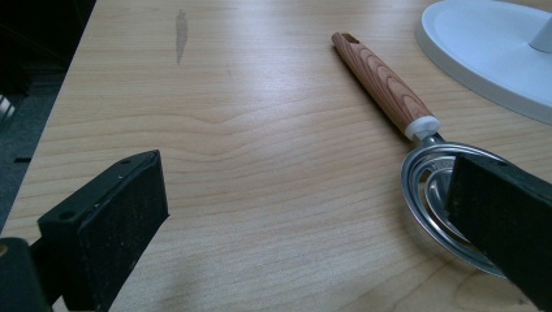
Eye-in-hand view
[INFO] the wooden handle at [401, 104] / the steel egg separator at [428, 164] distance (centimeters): 4
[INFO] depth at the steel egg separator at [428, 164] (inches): 6
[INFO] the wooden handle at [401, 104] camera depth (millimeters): 162
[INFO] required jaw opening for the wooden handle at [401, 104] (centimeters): 2
